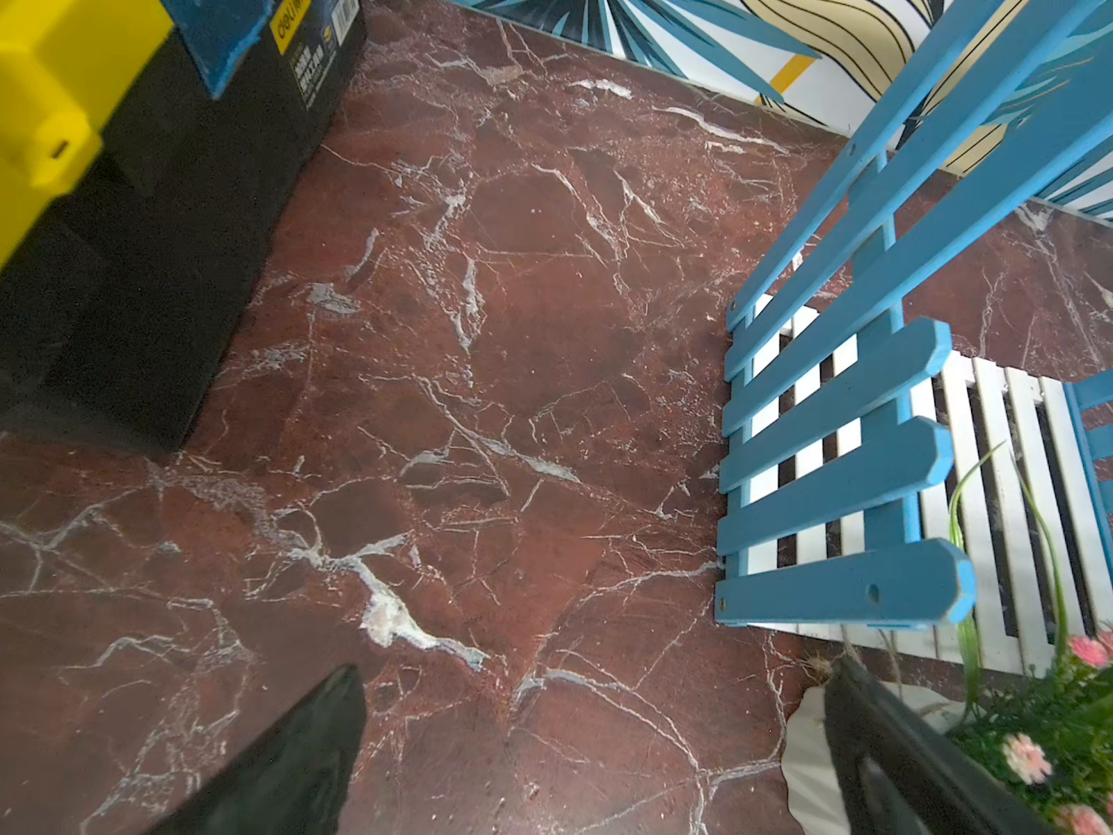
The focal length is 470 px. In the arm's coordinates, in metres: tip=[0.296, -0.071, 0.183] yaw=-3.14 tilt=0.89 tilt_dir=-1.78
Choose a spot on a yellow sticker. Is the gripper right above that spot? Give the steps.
Yellow sticker: at (283, 30)
Where the gripper would land: (513, 644)
Error right in the image ≈ -0.154 m
Error up in the image ≈ 0.295 m
Image right, in the arm's axes = (cos(yaw), sin(yaw)) = (cos(-3.14), sin(-3.14)) = (-1.000, -0.002)
Image up, in the arm's axes = (-sin(yaw), cos(yaw)) = (0.002, -1.000)
Move = error right * image right + error up * image up = -0.154 * (-1.000, -0.002) + 0.295 * (0.002, -1.000) = (0.155, -0.295) m
Target = tip + move = (0.296, -0.071) + (0.155, -0.295) = (0.451, -0.366) m
Length of the move = sqrt(0.155^2 + (-0.295)^2) = 0.333 m
Lined up (within 0.02 m)? 0.333 >= 0.02, so no
